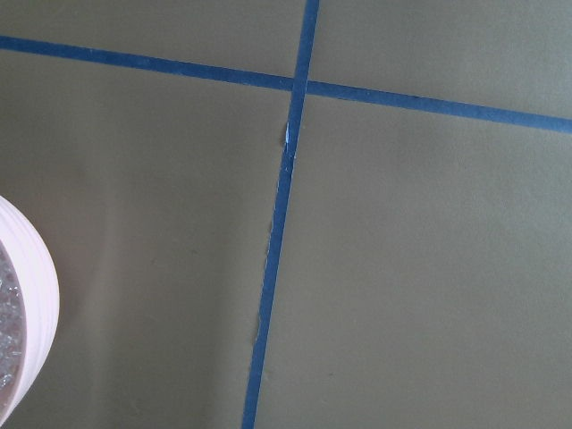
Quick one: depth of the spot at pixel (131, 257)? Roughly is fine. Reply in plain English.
The z-distance from the camera to the spot at pixel (131, 257) is 33 centimetres.
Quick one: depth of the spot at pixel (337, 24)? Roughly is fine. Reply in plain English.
The z-distance from the camera to the spot at pixel (337, 24) is 31 centimetres.
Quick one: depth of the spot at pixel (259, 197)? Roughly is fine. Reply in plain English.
The z-distance from the camera to the spot at pixel (259, 197) is 32 centimetres.
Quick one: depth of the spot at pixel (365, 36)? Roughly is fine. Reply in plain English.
The z-distance from the camera to the spot at pixel (365, 36) is 31 centimetres.
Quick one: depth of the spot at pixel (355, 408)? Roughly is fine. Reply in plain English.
The z-distance from the camera to the spot at pixel (355, 408) is 33 centimetres.
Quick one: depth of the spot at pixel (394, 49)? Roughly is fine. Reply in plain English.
The z-distance from the camera to the spot at pixel (394, 49) is 31 centimetres.
